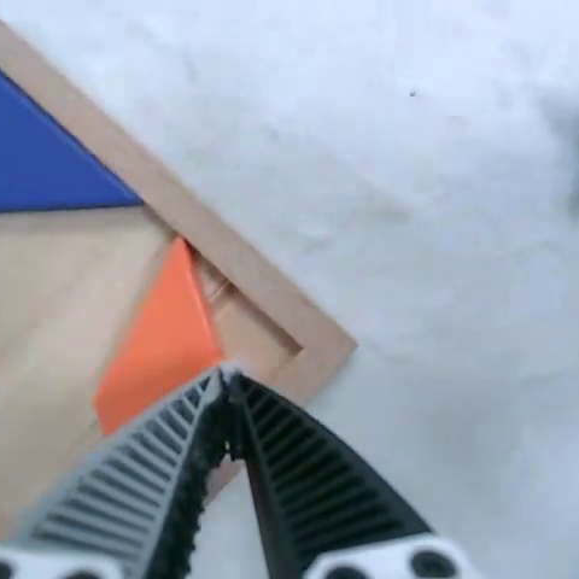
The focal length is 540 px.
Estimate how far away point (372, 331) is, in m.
0.141
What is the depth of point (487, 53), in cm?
13.4
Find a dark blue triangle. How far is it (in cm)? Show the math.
Location: (7, 158)
Opposite edges: (4, 73), (11, 212)
Size in the image = sqrt((11 - 4)^2 + (212 - 73)^2) = 139 px
True size ≈ 3.5 cm
Distance from the camera = focal length * true size / size in the image = 540 * 3.5 / 139 = 13.6 cm
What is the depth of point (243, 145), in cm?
13.9
